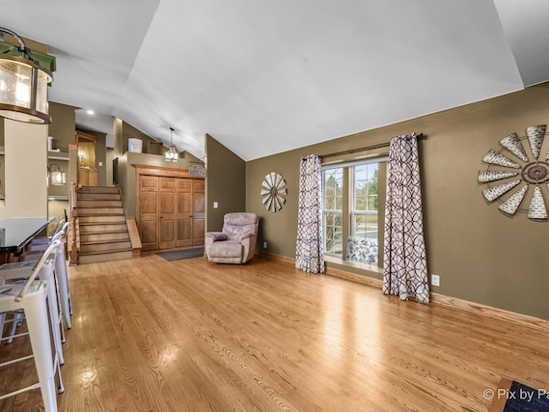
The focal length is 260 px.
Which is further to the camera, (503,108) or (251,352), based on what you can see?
(503,108)

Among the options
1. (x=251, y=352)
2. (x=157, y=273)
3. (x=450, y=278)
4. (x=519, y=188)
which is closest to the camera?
(x=251, y=352)

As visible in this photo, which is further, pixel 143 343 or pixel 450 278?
pixel 450 278

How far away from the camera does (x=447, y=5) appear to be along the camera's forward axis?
1975 millimetres

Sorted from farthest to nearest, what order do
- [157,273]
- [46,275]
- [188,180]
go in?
1. [188,180]
2. [157,273]
3. [46,275]

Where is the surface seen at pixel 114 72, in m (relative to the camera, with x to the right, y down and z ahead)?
(-3.02, -2.52, 5.13)

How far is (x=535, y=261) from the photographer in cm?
237

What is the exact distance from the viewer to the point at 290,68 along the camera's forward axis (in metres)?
3.23

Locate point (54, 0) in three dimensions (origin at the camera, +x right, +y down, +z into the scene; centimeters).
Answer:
(-263, -247, 329)

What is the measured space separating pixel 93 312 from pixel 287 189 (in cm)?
353

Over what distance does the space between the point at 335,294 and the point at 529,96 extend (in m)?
2.92

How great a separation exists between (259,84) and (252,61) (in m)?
0.42

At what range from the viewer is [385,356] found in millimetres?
1971

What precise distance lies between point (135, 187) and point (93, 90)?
2.31m

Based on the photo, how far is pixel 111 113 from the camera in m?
7.84

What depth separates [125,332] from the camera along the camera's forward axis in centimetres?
243

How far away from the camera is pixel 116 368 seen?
1.91m

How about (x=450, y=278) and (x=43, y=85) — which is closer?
(x=43, y=85)

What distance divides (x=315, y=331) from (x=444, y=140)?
256cm

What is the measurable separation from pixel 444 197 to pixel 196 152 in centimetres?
657

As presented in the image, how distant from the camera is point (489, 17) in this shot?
193 centimetres

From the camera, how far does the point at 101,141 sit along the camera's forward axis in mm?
9892

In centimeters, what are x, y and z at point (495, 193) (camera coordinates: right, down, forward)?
(227, -13, 259)
